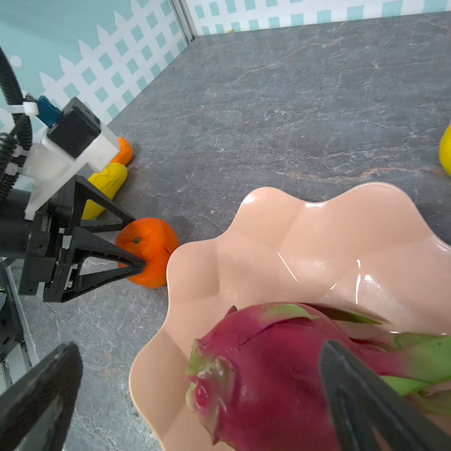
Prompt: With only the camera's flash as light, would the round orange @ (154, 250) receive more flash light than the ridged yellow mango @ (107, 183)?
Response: yes

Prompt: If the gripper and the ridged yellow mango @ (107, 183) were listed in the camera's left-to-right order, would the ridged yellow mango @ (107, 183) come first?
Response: yes

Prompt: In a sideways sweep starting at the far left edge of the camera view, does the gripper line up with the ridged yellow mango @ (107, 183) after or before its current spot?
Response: before

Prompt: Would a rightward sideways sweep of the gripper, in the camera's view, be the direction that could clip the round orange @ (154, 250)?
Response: no

